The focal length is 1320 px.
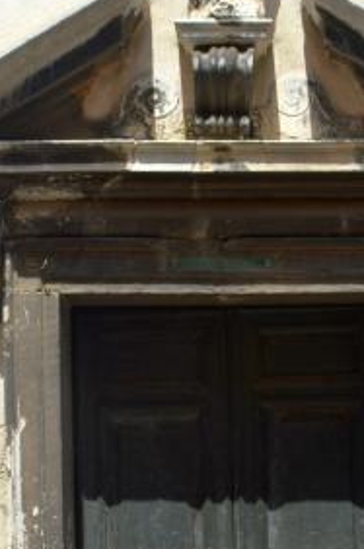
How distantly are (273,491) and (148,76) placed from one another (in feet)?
5.07

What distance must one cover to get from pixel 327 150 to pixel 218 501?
1.32 meters

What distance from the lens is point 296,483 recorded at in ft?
15.7

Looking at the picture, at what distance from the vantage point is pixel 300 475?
4.77 metres

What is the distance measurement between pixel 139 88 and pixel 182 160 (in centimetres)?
35

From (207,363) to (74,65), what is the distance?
3.83 ft

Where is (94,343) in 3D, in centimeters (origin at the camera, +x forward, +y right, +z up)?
(485, -32, -25)

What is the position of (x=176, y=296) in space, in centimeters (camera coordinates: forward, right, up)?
(460, -2, -8)

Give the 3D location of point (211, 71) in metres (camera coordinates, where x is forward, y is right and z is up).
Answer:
(4.46, 0.10, 0.68)

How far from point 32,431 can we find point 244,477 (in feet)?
2.65

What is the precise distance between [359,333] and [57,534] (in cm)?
132

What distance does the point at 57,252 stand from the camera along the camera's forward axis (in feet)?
15.0

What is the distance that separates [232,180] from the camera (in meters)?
4.52

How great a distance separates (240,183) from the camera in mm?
4524

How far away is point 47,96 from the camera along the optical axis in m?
4.55

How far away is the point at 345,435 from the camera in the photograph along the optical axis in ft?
15.7

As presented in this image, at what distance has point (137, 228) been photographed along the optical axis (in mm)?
4579

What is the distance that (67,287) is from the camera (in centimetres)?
457
